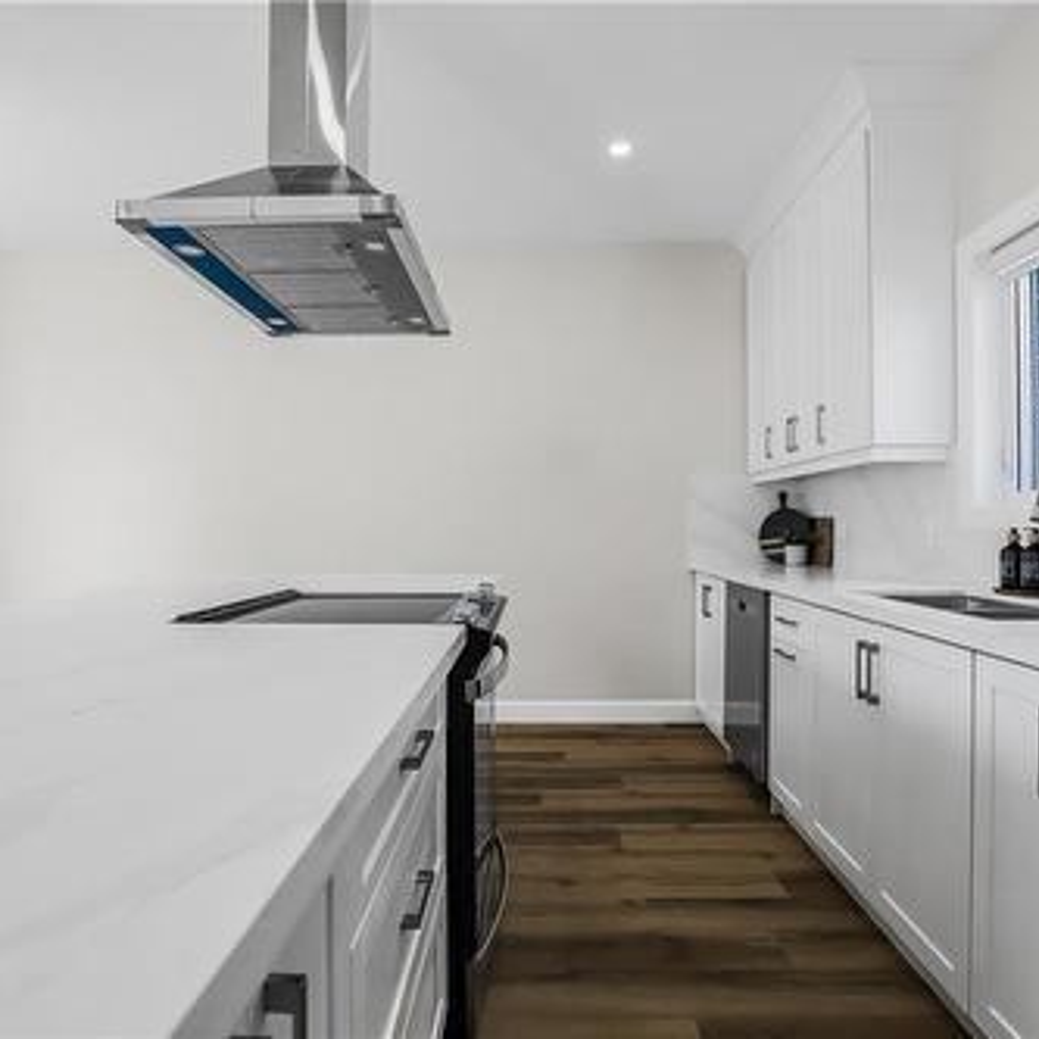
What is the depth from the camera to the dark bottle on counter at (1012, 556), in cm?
239.1
